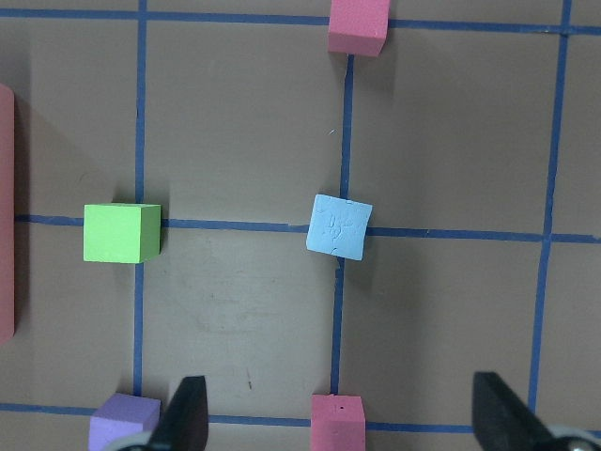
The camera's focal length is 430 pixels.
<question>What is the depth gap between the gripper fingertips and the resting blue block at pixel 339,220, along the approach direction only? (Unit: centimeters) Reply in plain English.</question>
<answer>The remaining forward travel before the fingers are even with the resting blue block at pixel 339,220 is 30.6 cm.</answer>
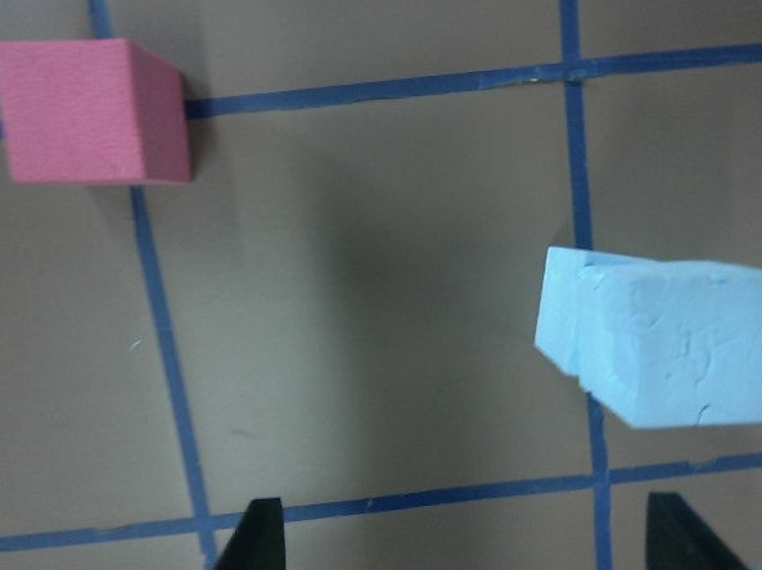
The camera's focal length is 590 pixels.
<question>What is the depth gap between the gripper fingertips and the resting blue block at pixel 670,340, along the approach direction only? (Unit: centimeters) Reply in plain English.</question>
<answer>The remaining forward travel before the fingers are even with the resting blue block at pixel 670,340 is 9.2 cm.</answer>
